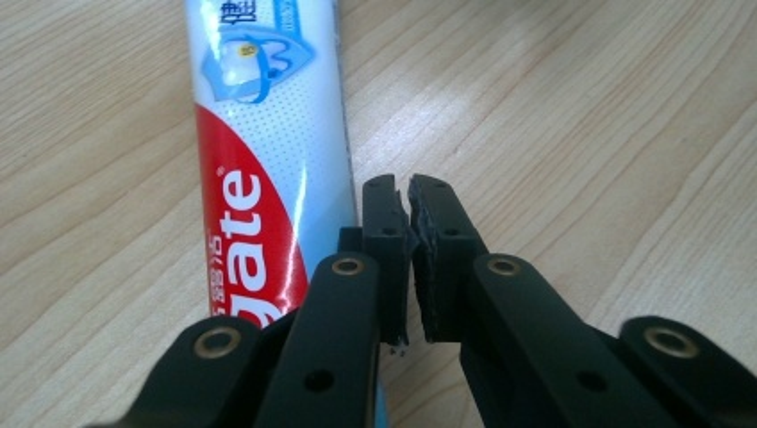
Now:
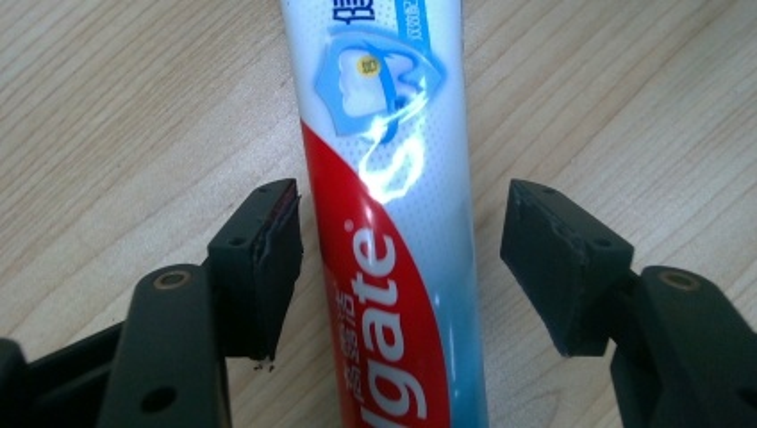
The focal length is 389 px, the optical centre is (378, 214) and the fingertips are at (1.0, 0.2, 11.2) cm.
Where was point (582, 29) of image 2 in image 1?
[453, 50]
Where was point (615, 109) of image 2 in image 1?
[488, 109]
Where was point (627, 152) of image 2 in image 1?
[505, 143]
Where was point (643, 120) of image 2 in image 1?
[515, 117]
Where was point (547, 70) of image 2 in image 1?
[426, 79]
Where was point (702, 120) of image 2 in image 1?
[566, 118]
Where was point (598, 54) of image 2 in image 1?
[469, 67]
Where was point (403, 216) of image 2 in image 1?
[269, 157]
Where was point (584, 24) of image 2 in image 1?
[454, 46]
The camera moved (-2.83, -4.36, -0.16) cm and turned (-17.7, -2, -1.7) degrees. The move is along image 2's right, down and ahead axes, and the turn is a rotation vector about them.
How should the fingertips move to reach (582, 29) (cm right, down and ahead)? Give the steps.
Match in image 1: (453, 50)
Lens distortion: small
Without the rotation = (453, 50) rotated by (17.7, 2, 1.7) degrees = (493, -118)
Disparity in y = -118 - 29 = -147 px
Pixels from centre = -118 - 214 = -332 px
Depth = (focal length · move down - pixels from centre · move ahead) / disparity = (389 · (-4.36) - (-332) · (-0.16)) / (-147) = (-1696.04 - 53.12) / (-147) = -1749.16 / (-147) = 11.9 cm
Right of the camera = (x - centre x) · depth / focal length = (582 - 378) · 11.9 / 389 = 6.2 cm
Down from the camera = (y - centre y) · depth / focal length = (29 - 214) · 11.9 / 389 = -5.7 cm
From the fingertips = (right, down, depth) - fingertips = (6.2, -5.7, 11.9) - (1.0, 0.2, 11.2) = (5.2, -5.9, 0.7) cm
Between the fingers? no
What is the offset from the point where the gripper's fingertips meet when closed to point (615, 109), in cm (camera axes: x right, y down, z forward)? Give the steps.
Match in image 1: (488, 109)
Lens distortion: small
Without the rotation = (488, 109) rotated by (17.7, 2, 1.7) degrees = (526, -35)
Disparity in y = -35 - 109 = -144 px
Pixels from centre = -35 - 214 = -249 px
Depth = (focal length · move down - pixels from centre · move ahead) / disparity = (389 · (-4.36) - (-249) · (-0.16)) / (-144) = (-1696.04 - 39.84) / (-144) = -1735.88 / (-144) = 12.1 cm
Right of the camera = (x - centre x) · depth / focal length = (615 - 378) · 12.1 / 389 = 7.4 cm
Down from the camera = (y - centre y) · depth / focal length = (109 - 214) · 12.1 / 389 = -3.3 cm
From the fingertips = (right, down, depth) - fingertips = (7.4, -3.3, 12.1) - (1.0, 0.2, 11.2) = (6.4, -3.5, 0.9) cm
Between the fingers? no
